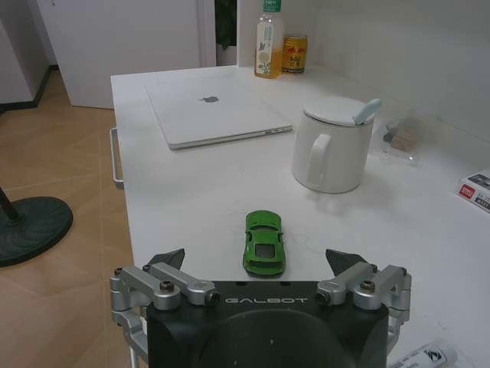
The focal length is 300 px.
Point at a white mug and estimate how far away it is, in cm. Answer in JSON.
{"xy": [331, 153], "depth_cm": 33.4}
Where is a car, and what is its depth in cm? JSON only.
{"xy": [264, 242], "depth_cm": 27.0}
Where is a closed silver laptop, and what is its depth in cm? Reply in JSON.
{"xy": [218, 115], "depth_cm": 52.0}
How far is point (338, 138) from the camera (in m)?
0.323
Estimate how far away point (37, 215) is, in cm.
135.3
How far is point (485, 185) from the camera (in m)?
0.349
